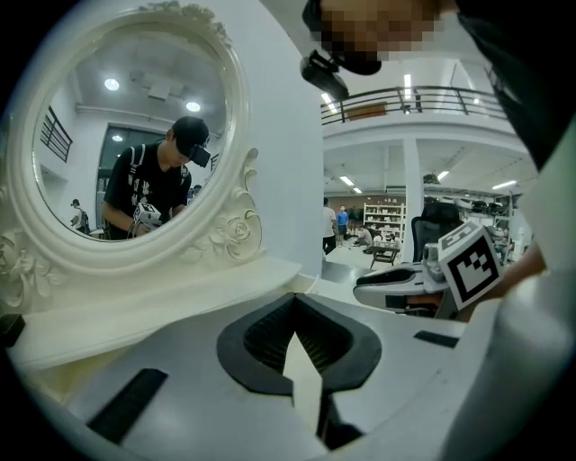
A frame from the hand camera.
<question>Relative to the point at 212,291, how far back does the point at 222,235 sit? Answer in a sentence.</question>
<answer>The range offset of the point at 222,235 beyond the point at 212,291 is 7.6cm.</answer>
<question>distance camera the point at 368,115
Answer in a sentence.</question>
<answer>In this image, the depth of the point at 368,115 is roughly 198.4cm.</answer>
<question>depth from camera for the point at 245,117
Answer in a sentence.</question>
<answer>The point at 245,117 lies at roughly 29.3cm from the camera.</answer>
